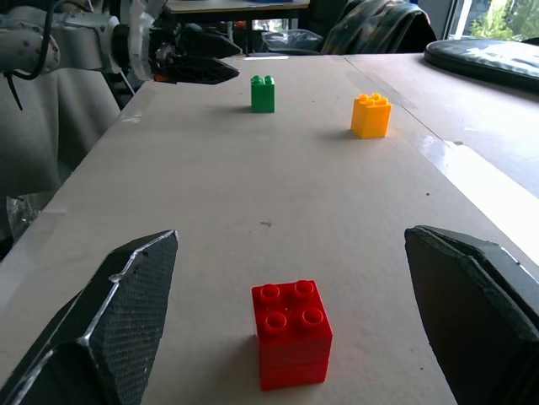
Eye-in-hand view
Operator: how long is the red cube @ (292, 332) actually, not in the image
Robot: Roughly 4.7 cm
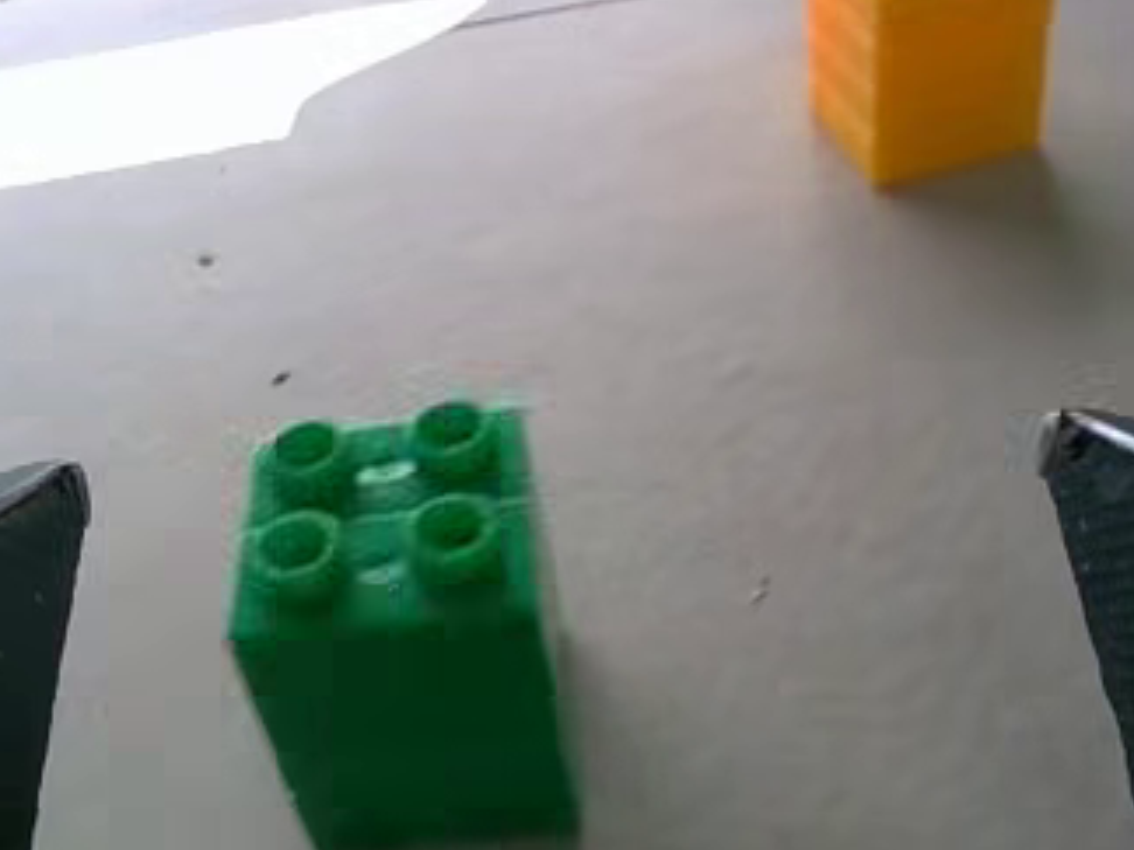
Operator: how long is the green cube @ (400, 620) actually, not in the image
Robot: Roughly 4.6 cm
